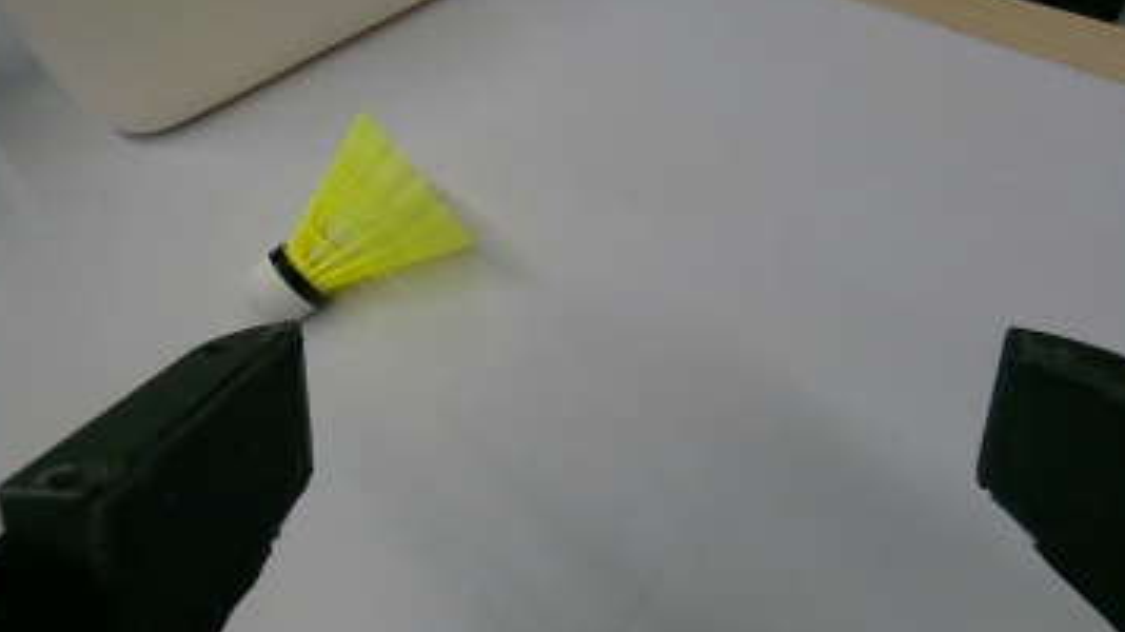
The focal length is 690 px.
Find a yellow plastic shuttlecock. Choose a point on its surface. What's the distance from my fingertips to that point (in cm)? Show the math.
Where the fingertips would meet: at (628, 330), depth ≈ 11.2 cm
Yellow plastic shuttlecock: at (377, 225), depth ≈ 24.4 cm
Forward = object depth − fingertip depth = 24.4 − 11.2 = 13.2 cm
Right of the fingertips ≈ -7.9 cm
Down from the fingertips ≈ -2.9 cm
Straight-line distance = √(forward² + right² + down²) = √(13.2² + (-7.9)² + (-2.9)²) = 15.7 cm
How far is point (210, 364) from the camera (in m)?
0.07
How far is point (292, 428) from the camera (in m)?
0.07
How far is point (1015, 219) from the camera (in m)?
0.27
